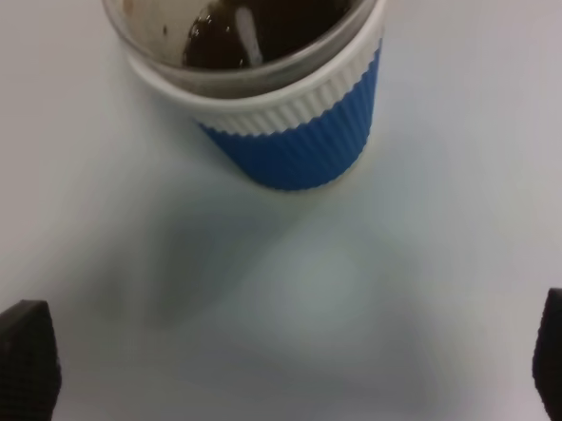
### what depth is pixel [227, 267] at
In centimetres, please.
22.0 centimetres

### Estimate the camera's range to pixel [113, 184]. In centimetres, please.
24.3 centimetres

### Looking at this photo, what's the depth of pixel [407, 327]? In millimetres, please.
199 millimetres

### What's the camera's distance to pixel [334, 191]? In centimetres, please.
22.3 centimetres

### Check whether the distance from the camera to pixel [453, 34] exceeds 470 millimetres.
No

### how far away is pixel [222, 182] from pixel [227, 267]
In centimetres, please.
3.6 centimetres

